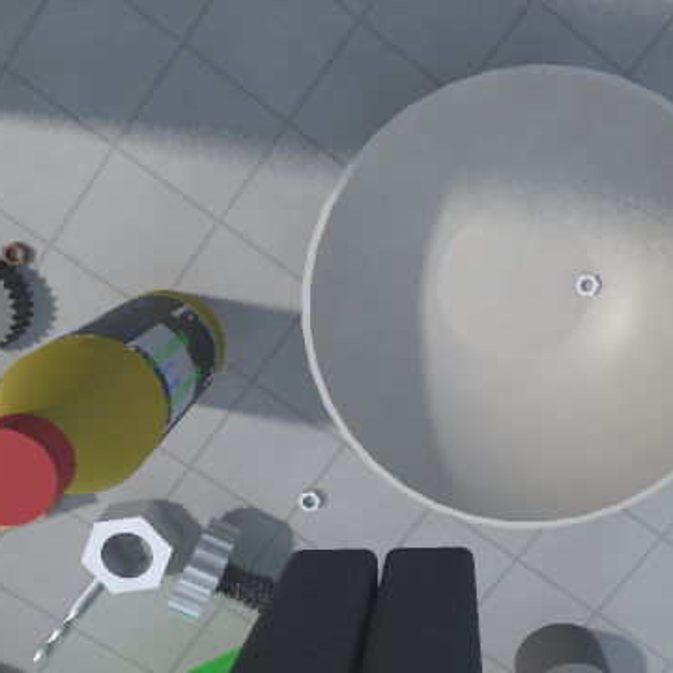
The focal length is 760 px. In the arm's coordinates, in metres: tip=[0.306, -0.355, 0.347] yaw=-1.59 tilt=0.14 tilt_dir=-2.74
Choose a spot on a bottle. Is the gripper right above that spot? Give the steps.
Bottle: pixel (88, 408)
Spot straight below the gripper: (399, 287)
Offset right in the picture ≈ -0.099 m
Offset up in the picture ≈ -0.017 m
Picture right, in the arm's axes = (cos(yaw), sin(yaw)) = (cos(-1.59), sin(-1.59)) = (-0.019, -1.000)
Picture up, in the arm's axes = (-sin(yaw), cos(yaw)) = (1.000, -0.019)
Move = offset right * picture right + offset up * picture up = -0.099 * (-0.019, -1.000) + (-0.017) * (1.000, -0.019) = (-0.015, 0.099) m
New position = tip + move = (0.306, -0.355) + (-0.015, 0.099) = (0.291, -0.256) m
Length of the move = sqrt((-0.015)^2 + 0.099^2) = 0.100 m
Lined up (within 0.02 m)? 0.100 >= 0.02, so no
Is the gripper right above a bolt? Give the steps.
Bolt: pixel (217, 576)
Spot straight below the gripper: (399, 287)
Offset right in the picture ≈ -0.087 m
Offset up in the picture ≈ -0.127 m
Picture right, in the arm's axes = (cos(yaw), sin(yaw)) = (cos(-1.59), sin(-1.59)) = (-0.019, -1.000)
Picture up, in the arm's axes = (-sin(yaw), cos(yaw)) = (1.000, -0.019)
Move = offset right * picture right + offset up * picture up = -0.087 * (-0.019, -1.000) + (-0.127) * (1.000, -0.019) = (-0.125, 0.089) m
New position = tip + move = (0.306, -0.355) + (-0.125, 0.089) = (0.181, -0.266) m
Length of the move = sqrt((-0.125)^2 + 0.089^2) = 0.153 m
Lined up (within 0.02 m)? 0.153 >= 0.02, so no
